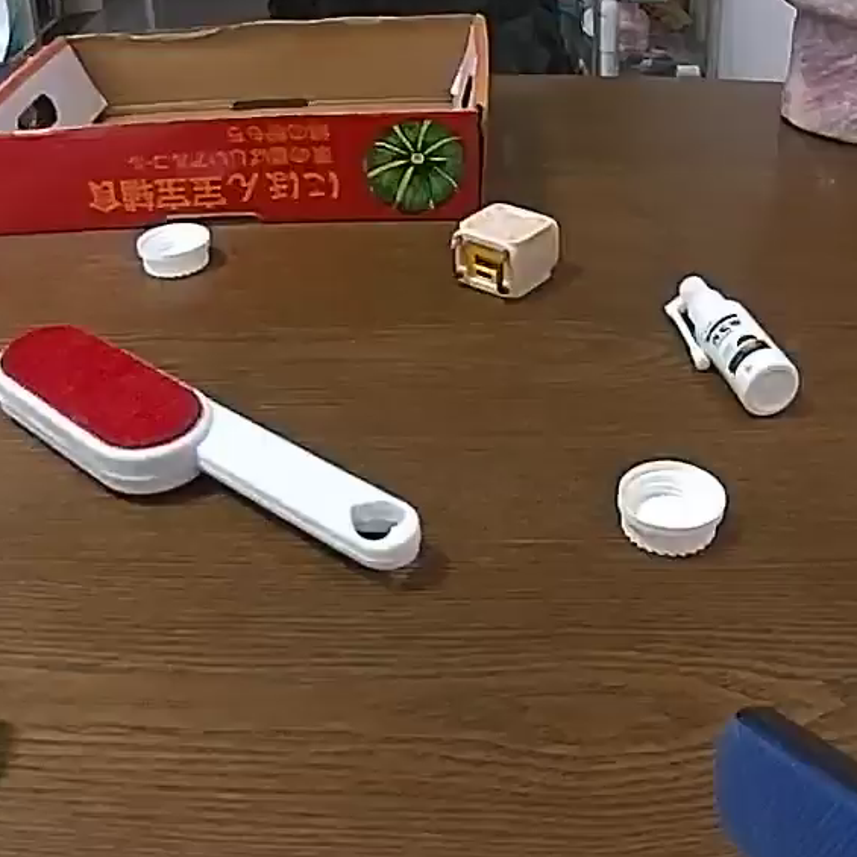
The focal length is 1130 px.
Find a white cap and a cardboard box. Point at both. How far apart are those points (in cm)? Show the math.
White cap: at (672, 507), depth ≈ 41.4 cm
Cardboard box: at (335, 117), depth ≈ 62.5 cm
Gap in the image plane ≈ 24.8 cm
Depth gap = 62.5 - 41.4 = 21.1 cm
Distance = √(gap in the image plane² + depth gap²) = √(24.8² + 21.1²) = 32.6 cm
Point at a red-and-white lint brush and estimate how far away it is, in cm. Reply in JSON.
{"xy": [141, 431], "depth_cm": 45.3}
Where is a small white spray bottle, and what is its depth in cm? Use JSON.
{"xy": [724, 335], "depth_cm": 49.5}
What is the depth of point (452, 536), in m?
0.433
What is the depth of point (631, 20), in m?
2.194
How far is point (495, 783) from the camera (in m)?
0.338
